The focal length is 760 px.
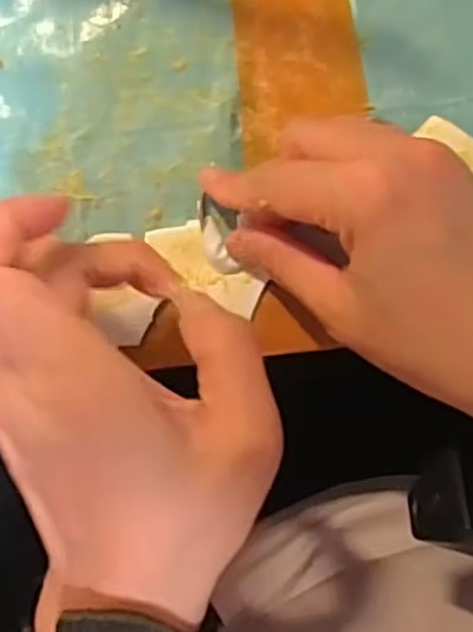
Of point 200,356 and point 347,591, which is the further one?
point 347,591

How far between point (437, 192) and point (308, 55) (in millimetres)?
100

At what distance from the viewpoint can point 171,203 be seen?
301 millimetres

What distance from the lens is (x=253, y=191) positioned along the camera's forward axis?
264 mm

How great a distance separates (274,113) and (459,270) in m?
0.112

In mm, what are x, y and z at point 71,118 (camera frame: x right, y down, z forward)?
(-64, -78, 296)

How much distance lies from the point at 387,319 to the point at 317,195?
4.5cm

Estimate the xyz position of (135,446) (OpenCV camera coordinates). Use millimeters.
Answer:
(-27, 35, 220)

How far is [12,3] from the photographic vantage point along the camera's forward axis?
294mm

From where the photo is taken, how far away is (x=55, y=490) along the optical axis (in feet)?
0.743

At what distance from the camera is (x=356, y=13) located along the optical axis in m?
0.296

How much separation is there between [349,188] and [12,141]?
14.4cm

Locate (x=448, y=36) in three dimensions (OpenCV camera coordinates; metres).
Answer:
(0.087, -0.114, 0.297)

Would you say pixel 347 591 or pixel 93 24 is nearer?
pixel 93 24

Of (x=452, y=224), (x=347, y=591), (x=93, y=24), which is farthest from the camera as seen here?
(x=347, y=591)

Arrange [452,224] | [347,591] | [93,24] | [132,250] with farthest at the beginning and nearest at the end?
[347,591] > [93,24] > [132,250] > [452,224]

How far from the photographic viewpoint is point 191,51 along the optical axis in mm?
295

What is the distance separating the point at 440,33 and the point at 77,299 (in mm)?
180

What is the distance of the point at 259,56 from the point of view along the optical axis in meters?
0.296

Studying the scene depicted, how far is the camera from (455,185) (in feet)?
0.766

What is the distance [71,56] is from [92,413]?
15.2 cm

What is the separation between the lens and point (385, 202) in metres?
0.225
